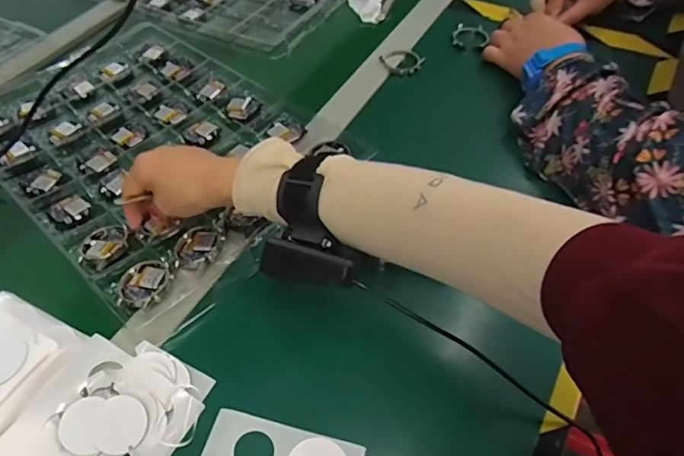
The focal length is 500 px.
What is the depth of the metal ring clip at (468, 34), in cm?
67.1
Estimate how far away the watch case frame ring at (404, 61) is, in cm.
63.6
